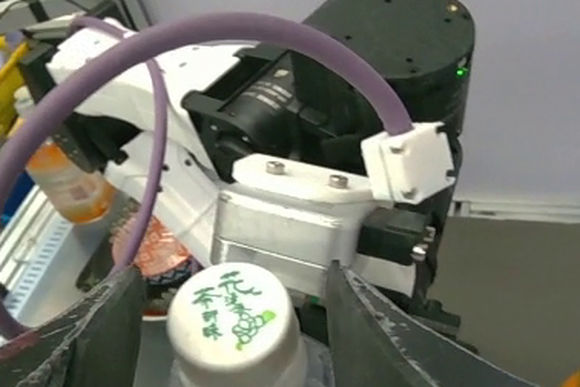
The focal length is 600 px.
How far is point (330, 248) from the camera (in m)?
0.16
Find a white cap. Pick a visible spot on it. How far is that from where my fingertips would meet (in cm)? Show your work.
Where the fingertips would meet: at (234, 278), depth ~ 14.9 cm
White cap: at (235, 337), depth ~ 13.2 cm
Ahead = object depth - fingertip depth = 13.2 - 14.9 = -1.7 cm
Right of the fingertips ~ 0.1 cm
Down from the fingertips ~ 1.0 cm
Total distance = sqrt(ahead**2 + right**2 + down**2) = sqrt((-1.7)**2 + 0.1**2 + 1.0**2) = 2.0 cm
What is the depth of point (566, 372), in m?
0.57
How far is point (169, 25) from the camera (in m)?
0.15
